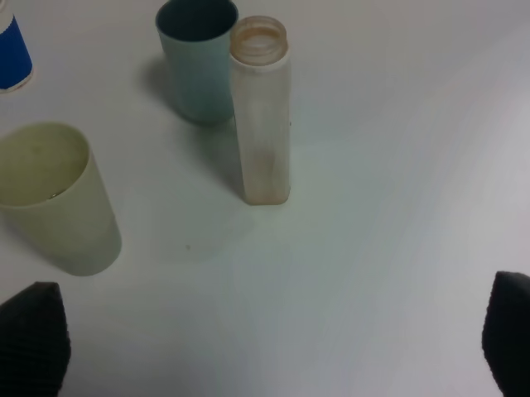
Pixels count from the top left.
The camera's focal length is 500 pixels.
The end effector points straight at the teal cup after shifting 5.6 cm left and 4.0 cm up.
The distance from the fingertips to the bottle at <260, 76> is 21.7 cm.
